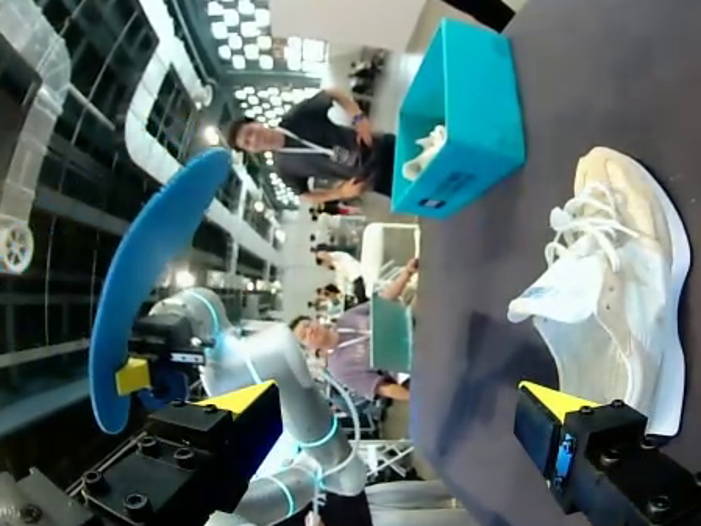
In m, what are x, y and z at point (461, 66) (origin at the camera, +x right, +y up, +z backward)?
(0.172, 0.330, -0.453)

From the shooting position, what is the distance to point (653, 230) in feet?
0.573

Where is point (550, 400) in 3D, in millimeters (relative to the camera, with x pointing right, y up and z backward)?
(62, -44, -84)

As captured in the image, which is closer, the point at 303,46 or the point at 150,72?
the point at 150,72

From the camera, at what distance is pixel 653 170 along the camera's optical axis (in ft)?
0.672

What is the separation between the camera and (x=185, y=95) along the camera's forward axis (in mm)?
5353

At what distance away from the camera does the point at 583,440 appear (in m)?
0.056

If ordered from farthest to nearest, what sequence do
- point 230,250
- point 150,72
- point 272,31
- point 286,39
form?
point 230,250 → point 286,39 → point 272,31 → point 150,72

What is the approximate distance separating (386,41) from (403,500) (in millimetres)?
6135

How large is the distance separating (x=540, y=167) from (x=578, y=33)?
8.62 inches

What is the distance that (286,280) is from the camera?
6.965 metres

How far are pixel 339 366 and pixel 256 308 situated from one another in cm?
577.9

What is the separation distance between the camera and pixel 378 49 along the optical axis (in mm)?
5250

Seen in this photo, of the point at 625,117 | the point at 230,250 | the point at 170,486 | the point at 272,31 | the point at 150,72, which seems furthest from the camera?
the point at 230,250

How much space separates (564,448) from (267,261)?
7.555 m

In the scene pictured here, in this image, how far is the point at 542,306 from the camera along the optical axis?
18.3cm

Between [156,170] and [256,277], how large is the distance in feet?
10.962

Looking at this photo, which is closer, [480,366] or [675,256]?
[675,256]

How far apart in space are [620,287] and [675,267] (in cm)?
7.4

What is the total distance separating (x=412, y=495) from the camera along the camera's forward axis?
1478mm

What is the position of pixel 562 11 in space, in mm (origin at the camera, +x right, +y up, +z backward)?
(300, 390, -308)

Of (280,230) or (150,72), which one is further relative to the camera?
(280,230)

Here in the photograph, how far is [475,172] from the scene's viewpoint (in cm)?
51.6
